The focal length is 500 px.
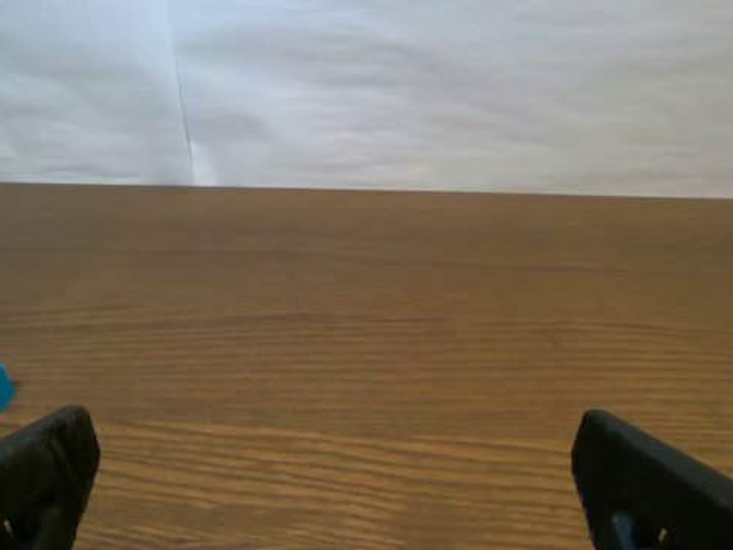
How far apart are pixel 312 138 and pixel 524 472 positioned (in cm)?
44.5

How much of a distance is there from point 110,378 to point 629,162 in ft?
1.966

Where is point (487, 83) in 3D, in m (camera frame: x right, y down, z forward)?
(0.134, -0.212, 0.565)

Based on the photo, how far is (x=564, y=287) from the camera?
46.3 cm

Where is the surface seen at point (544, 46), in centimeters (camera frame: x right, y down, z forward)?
(18.7, -24.2, 54.4)

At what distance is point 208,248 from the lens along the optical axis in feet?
1.654

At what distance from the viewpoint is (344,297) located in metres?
0.439

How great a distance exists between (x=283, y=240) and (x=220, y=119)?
18.8 centimetres

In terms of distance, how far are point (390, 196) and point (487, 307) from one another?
0.783 ft

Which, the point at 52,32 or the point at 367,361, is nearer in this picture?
the point at 367,361

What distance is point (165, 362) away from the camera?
360 millimetres

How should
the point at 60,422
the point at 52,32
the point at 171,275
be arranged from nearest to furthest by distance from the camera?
1. the point at 60,422
2. the point at 171,275
3. the point at 52,32

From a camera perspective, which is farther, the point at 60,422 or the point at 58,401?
the point at 58,401

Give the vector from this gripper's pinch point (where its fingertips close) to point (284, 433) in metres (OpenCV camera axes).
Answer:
(-0.045, 0.068, 0.213)

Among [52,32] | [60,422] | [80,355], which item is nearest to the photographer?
[60,422]

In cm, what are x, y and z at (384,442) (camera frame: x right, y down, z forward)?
(1.1, 10.4, 31.0)

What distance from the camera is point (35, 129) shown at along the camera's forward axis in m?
0.603

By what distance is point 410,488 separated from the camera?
283 mm

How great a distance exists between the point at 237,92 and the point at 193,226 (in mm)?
168

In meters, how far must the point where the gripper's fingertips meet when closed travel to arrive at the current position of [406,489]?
0.206

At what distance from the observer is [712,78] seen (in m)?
0.560

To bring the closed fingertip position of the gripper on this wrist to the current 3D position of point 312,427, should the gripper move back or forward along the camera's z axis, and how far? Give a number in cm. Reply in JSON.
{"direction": "forward", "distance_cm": 21.8}

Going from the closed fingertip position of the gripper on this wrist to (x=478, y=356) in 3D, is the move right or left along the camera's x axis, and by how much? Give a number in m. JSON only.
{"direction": "right", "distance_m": 0.090}

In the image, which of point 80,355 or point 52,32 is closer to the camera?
point 80,355

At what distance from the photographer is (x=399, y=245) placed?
1.704 feet

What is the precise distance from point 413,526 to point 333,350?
0.147 meters

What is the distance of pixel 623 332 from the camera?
1.354 ft
